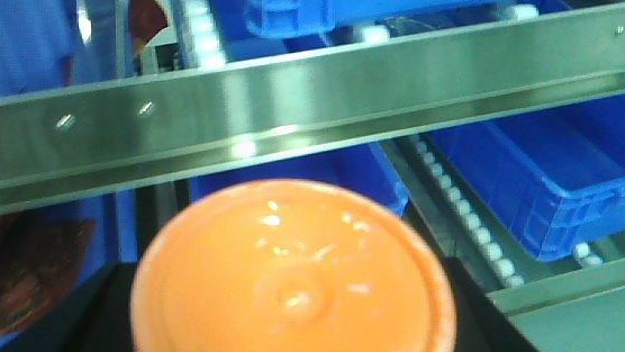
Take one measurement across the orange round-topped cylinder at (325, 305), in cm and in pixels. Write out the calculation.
Real span ≈ 4.9 cm
Edge pixels: (130, 305), (454, 305)
Span in the image = 454 − 130 = 324 px
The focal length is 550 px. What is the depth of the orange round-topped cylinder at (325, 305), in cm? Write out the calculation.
Distance from the camera = focal length × real span ÷ span in the image = 550 × 4.9 ÷ 324 = 8.3 cm
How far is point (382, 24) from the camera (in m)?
0.566
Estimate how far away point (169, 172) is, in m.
0.446
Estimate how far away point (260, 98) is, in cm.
44.0
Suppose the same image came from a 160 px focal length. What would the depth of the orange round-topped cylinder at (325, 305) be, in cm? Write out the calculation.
Distance from the camera = focal length × real span ÷ span in the image = 160 × 4.9 ÷ 324 = 2.4 cm
